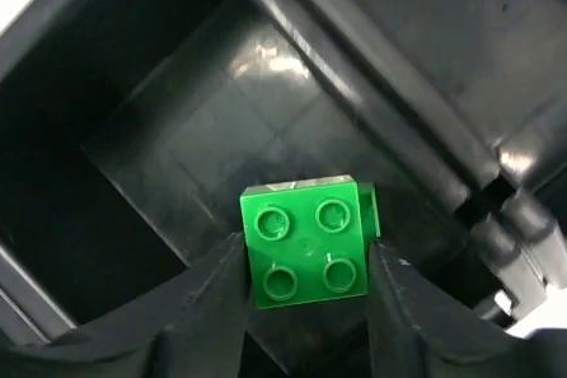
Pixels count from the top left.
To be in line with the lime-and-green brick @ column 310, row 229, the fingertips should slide 0.2 cm right.
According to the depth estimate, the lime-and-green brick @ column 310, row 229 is 13.7 cm from the camera.
